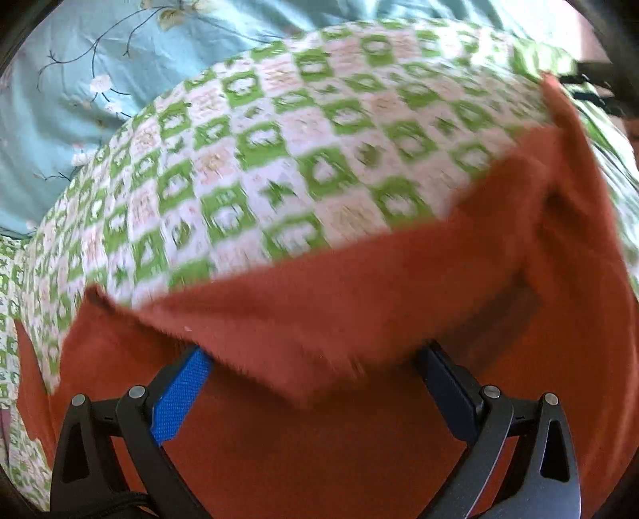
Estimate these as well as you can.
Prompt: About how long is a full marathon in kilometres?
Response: about 42 kilometres

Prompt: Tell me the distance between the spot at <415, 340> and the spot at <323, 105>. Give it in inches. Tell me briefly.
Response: They're about 8.7 in apart.

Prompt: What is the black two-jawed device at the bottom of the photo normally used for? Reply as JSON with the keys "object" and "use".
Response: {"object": "gripper", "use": "grasping and holding things"}

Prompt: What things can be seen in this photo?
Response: orange-brown cloth, green-and-white checked fabric, blue floral fabric, black gripper jaws

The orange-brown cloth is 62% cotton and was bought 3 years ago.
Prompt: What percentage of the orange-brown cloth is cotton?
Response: The orange-brown cloth is 62% cotton.

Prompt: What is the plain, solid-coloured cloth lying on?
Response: the checked fabric

